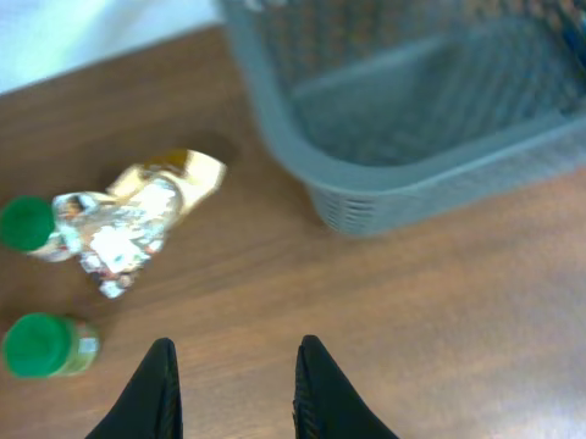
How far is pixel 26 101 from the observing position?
0.608m

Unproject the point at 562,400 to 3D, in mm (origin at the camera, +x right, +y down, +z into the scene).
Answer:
(275, 186, 425)

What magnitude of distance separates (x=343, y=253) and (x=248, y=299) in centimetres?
12.9

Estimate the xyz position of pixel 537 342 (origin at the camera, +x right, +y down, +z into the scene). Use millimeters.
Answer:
(263, 132, 445)

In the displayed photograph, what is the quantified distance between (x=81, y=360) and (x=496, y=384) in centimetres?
46.0

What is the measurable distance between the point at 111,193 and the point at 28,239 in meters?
0.109

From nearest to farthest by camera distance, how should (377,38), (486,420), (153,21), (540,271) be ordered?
1. (486,420)
2. (540,271)
3. (377,38)
4. (153,21)

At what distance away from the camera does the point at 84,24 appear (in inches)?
22.03

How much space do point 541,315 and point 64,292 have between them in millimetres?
577

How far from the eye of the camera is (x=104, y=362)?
1.538 feet

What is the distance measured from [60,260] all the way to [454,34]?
2.003 feet

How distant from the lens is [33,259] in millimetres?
519

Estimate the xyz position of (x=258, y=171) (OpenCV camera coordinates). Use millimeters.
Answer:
(-48, -65, 535)

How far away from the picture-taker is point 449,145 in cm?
49.9

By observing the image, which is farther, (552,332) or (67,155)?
(67,155)

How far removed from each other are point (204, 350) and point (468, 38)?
1.738 feet

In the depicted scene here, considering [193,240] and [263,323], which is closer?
[263,323]

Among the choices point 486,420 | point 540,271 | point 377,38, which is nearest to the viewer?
point 486,420

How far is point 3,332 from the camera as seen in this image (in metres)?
0.490

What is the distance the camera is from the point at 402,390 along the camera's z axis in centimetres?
43.8

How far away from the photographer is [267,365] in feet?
1.497

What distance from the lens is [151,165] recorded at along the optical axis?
496 millimetres
